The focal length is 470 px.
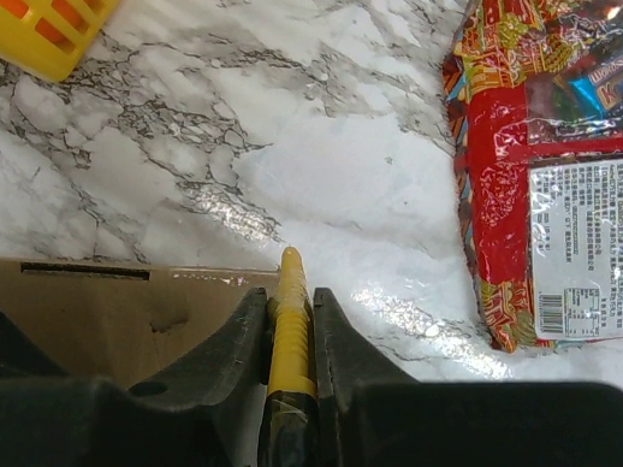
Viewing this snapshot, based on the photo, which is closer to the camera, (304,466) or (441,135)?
(304,466)

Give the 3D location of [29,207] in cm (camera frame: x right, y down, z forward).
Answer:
(-16.9, -1.5, 28.0)

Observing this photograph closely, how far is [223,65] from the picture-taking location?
29.0 cm

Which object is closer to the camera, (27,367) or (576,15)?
(27,367)

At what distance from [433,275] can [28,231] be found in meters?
0.24

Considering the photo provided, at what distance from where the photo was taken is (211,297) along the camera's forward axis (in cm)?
21.7

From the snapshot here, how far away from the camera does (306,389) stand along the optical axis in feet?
0.31

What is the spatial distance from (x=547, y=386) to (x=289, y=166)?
25.8 cm

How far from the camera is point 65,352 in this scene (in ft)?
0.71

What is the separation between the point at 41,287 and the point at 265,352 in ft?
0.50

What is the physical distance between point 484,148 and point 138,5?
22.6cm

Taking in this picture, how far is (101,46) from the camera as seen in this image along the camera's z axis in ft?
0.95

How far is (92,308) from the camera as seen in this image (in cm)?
21.6

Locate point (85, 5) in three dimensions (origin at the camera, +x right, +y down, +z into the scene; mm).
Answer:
(-121, -122, 252)

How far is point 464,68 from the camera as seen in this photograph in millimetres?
276

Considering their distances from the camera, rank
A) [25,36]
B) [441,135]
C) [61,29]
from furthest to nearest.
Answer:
[441,135]
[61,29]
[25,36]

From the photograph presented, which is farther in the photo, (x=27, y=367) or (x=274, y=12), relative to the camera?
(x=274, y=12)

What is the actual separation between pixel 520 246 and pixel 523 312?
0.04m

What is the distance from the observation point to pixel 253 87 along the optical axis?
0.948ft

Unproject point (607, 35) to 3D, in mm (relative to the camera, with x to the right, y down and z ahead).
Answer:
(162, -108, 257)

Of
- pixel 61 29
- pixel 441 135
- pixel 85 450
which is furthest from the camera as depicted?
pixel 441 135

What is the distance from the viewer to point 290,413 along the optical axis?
89 mm

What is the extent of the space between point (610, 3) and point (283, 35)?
0.607 feet
